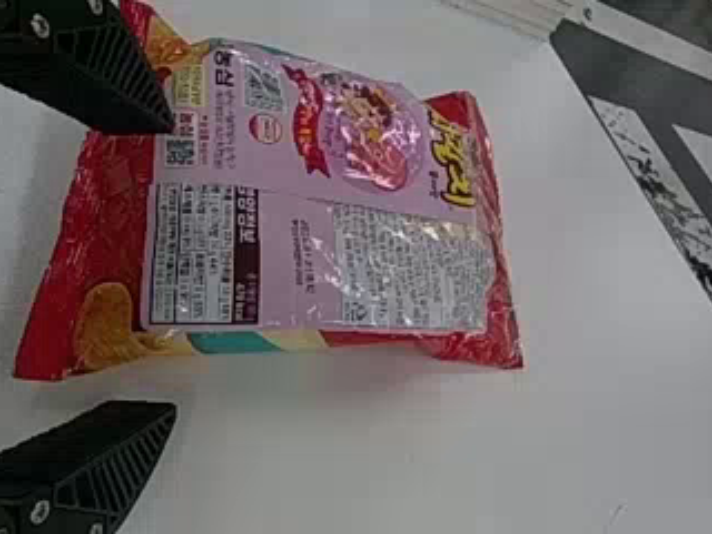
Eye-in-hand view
Tell me the distance from the viewpoint to the snack bag at pixel (317, 234).
Options: 20.5 centimeters | 30.7 centimeters
20.5 centimeters
Could you estimate how far point (588, 165) is from the camera?
Options: 45.8 centimeters | 90.4 centimeters | 127.1 centimeters | 64.3 centimeters
45.8 centimeters
Under 60 centimeters from the camera, point (370, 101)?
Options: Yes | No
Yes
Give the depth of point (419, 67) relative to the camera.
Options: 23.9 centimeters | 13.5 centimeters | 42.2 centimeters
42.2 centimeters
